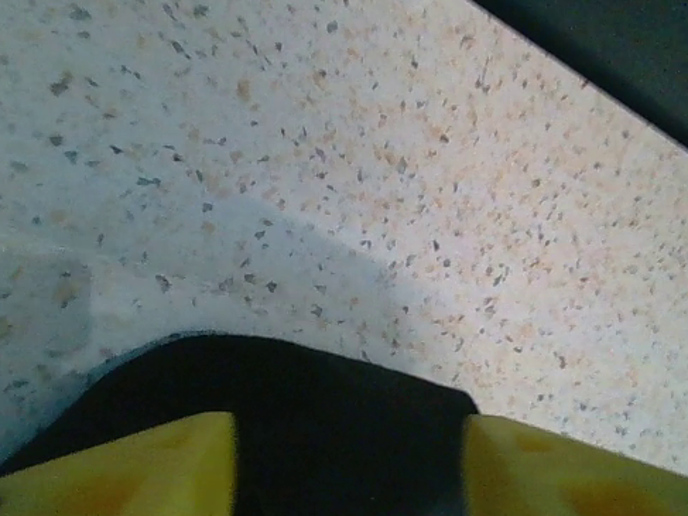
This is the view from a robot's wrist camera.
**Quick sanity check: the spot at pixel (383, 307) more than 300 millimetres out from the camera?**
Nope

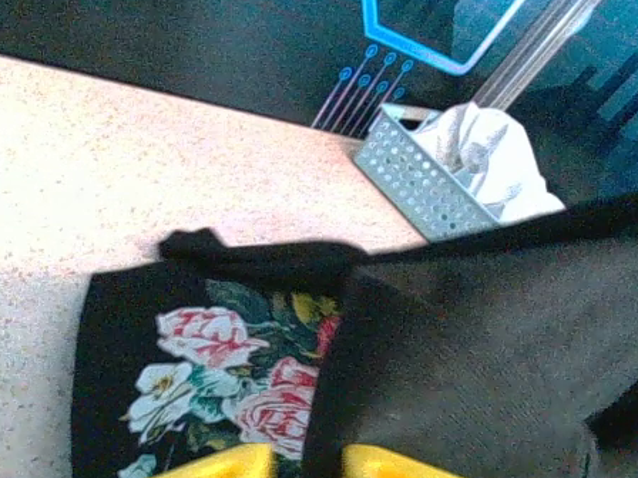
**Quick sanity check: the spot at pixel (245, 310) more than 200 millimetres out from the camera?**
Yep

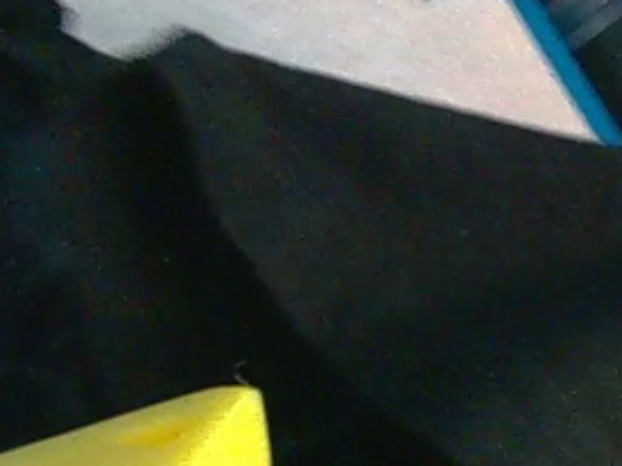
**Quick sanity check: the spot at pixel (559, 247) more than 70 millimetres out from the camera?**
Yep

